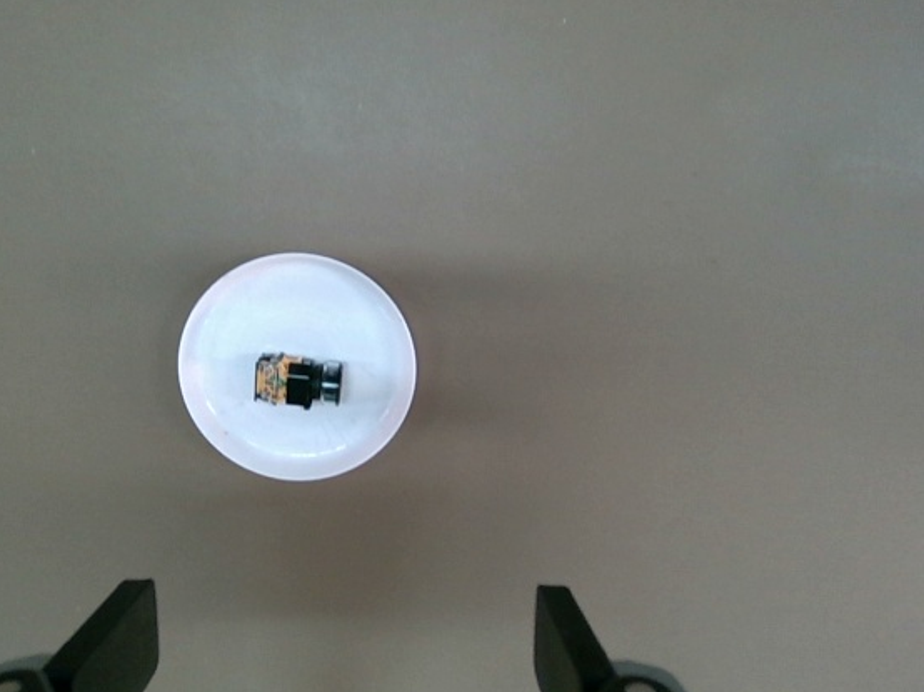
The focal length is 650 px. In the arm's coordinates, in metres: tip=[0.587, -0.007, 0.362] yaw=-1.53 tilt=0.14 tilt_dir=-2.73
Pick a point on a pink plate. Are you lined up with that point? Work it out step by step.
Pink plate: pixel (357, 322)
Spot straight below the gripper: (352, 331)
Error right in the image ≈ 0.004 m
Error up in the image ≈ 0.007 m
Image right, in the arm's axes = (cos(yaw), sin(yaw)) = (cos(-1.53), sin(-1.53)) = (0.041, -0.999)
Image up, in the arm's axes = (-sin(yaw), cos(yaw)) = (0.999, 0.041)
Move = error right * image right + error up * image up = 0.004 * (0.041, -0.999) + 0.007 * (0.999, 0.041) = (0.007, -0.004) m
Goal = tip + move = (0.587, -0.007) + (0.007, -0.004) = (0.594, -0.011) m
Distance to move = sqrt(0.007^2 + (-0.004)^2) = 0.008 m
Lined up (within 0.02 m)? 0.008 < 0.02, so yes
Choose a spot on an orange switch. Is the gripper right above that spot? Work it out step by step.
Orange switch: pixel (294, 381)
Spot straight below the gripper: (352, 331)
Error right in the image ≈ -0.045 m
Error up in the image ≈ -0.032 m
Image right, in the arm's axes = (cos(yaw), sin(yaw)) = (cos(-1.53), sin(-1.53)) = (0.041, -0.999)
Image up, in the arm's axes = (-sin(yaw), cos(yaw)) = (0.999, 0.041)
Move = error right * image right + error up * image up = -0.045 * (0.041, -0.999) + (-0.032) * (0.999, 0.041) = (-0.034, 0.044) m
Goal = tip + move = (0.587, -0.007) + (-0.034, 0.044) = (0.553, 0.037) m
Distance to move = sqrt((-0.034)^2 + 0.044^2) = 0.056 m
Lined up (within 0.02 m)? 0.056 >= 0.02, so no
